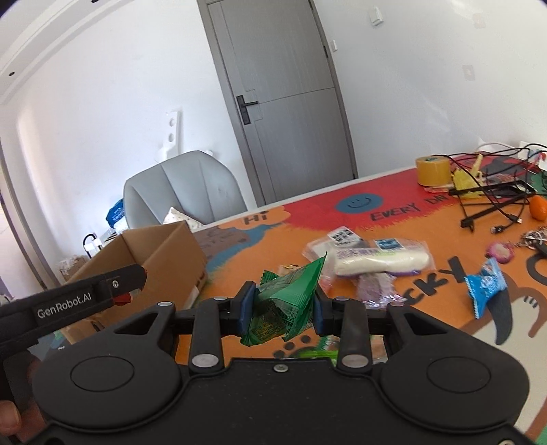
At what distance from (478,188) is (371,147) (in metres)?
1.312

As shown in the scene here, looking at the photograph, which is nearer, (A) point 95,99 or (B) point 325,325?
(B) point 325,325

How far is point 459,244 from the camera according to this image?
0.924 ft

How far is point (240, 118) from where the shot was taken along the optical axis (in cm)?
174.0

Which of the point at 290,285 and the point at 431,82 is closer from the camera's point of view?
the point at 290,285

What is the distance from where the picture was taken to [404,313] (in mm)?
80

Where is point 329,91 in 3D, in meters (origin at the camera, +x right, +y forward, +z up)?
(0.366, 1.730, 1.020)

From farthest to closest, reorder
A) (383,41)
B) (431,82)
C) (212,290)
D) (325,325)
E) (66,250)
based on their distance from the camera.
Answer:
(66,250) → (383,41) → (431,82) → (212,290) → (325,325)

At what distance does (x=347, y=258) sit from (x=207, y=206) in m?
0.821

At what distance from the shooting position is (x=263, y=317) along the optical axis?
0.118m

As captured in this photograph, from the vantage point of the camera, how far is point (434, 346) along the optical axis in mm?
56

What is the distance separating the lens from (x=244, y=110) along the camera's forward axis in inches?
67.64

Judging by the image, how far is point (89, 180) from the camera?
1732 mm

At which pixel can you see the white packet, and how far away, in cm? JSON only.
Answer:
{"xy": [379, 260], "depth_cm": 25.8}

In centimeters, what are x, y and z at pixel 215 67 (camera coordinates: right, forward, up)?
(-47.5, 156.1, 114.8)

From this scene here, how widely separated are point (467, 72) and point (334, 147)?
1.385 m

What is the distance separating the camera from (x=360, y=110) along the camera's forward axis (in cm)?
152.4

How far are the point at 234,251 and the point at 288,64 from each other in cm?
171.2
